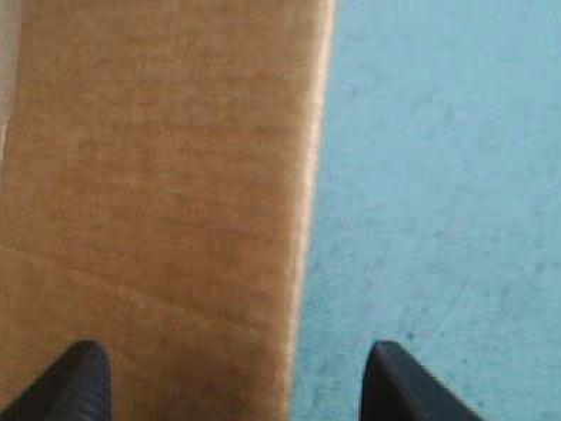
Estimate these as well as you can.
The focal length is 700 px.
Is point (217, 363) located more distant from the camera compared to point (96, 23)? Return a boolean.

false

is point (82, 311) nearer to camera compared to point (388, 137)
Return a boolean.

true

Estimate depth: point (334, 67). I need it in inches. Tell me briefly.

Roughly 8.6 inches from the viewpoint.

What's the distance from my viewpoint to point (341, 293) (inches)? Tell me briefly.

Roughly 8.7 inches from the viewpoint.

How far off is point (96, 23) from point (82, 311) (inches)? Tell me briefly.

Somewhere around 2.5 inches.

